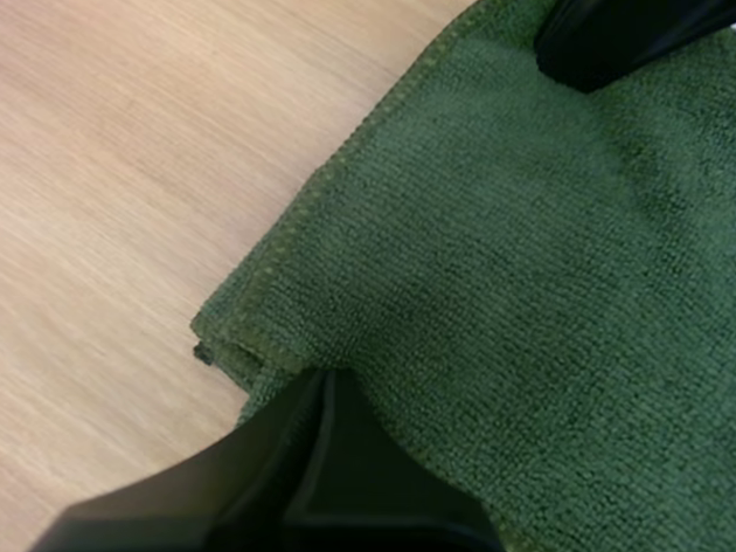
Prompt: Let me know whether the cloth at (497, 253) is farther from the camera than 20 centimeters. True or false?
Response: false

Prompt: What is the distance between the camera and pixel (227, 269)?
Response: 13.4 centimeters

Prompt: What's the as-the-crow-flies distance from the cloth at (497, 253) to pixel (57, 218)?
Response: 12.9 centimeters

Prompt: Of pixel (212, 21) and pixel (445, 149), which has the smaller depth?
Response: pixel (445, 149)

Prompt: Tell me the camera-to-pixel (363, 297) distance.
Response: 12.0 centimeters

